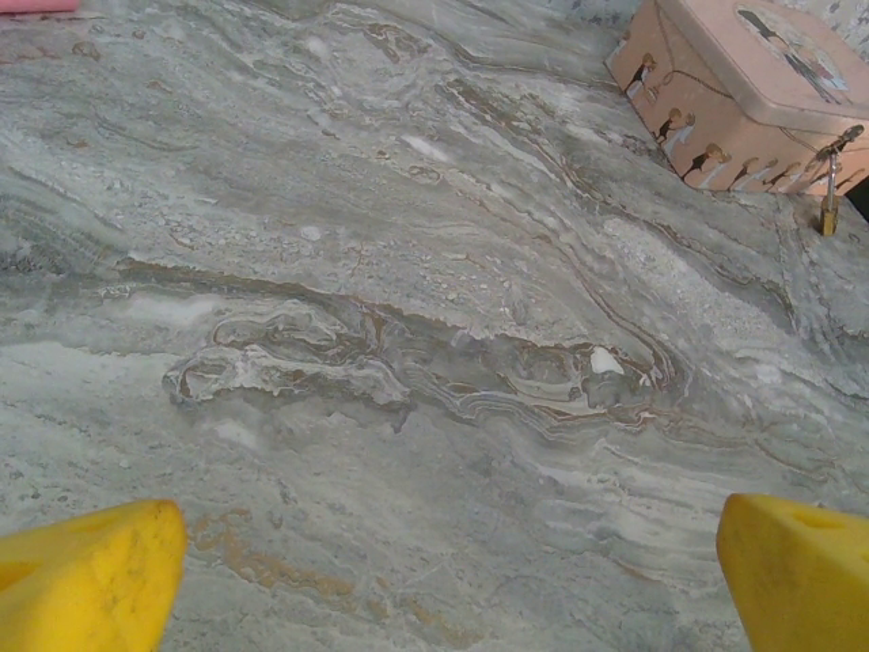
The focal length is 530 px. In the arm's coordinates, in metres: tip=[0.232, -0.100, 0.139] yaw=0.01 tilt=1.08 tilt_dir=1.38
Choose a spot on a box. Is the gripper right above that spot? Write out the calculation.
Box: at (743, 88)
Going straight down, the gripper lands at: (325, 611)
Error right in the image ≈ 0.250 m
Error up in the image ≈ 0.344 m
Image right, in the arm's axes = (cos(yaw), sin(yaw)) = (cos(0.01), sin(0.01)) = (1.000, 0.010)
Image up, in the arm's axes = (-sin(yaw), cos(yaw)) = (-0.010, 1.000)
Move = error right × image right + error up × image up = 0.250 × (1.000, 0.010) + 0.344 × (-0.010, 1.000) = (0.247, 0.346) m
Target = tip + move = (0.232, -0.100) + (0.247, 0.346) = (0.479, 0.246) m
Length of the move = √(0.247² + 0.346²) = 0.425 m
Lined up (within 0.02 m)? 0.425 ≥ 0.02, so no
